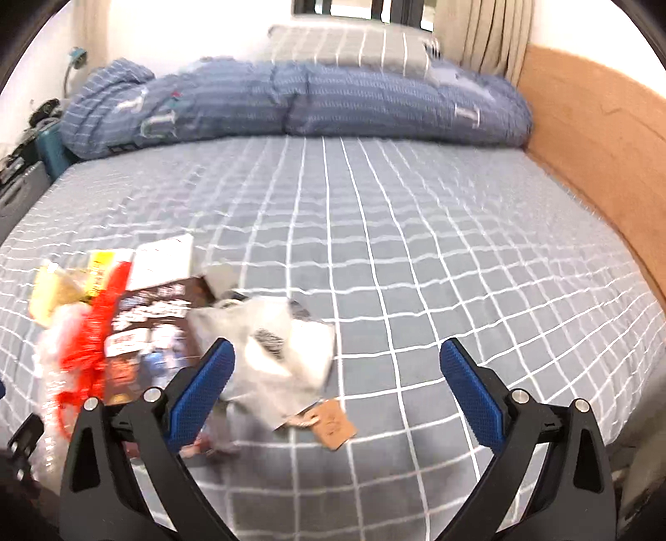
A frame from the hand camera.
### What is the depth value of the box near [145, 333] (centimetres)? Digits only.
15.0

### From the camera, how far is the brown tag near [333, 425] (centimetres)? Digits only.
16.8

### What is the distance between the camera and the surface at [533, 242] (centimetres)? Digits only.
36.0

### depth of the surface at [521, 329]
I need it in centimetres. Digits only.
23.5

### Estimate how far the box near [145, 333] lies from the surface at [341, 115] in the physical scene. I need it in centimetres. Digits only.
67.1

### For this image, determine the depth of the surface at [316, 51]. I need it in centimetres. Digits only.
61.7

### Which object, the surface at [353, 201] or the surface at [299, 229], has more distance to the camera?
surface at [353, 201]

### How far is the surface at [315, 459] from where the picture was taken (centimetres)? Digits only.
14.7

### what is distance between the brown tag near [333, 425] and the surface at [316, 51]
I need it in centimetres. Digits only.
95.7

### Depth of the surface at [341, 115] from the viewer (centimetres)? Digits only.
60.4

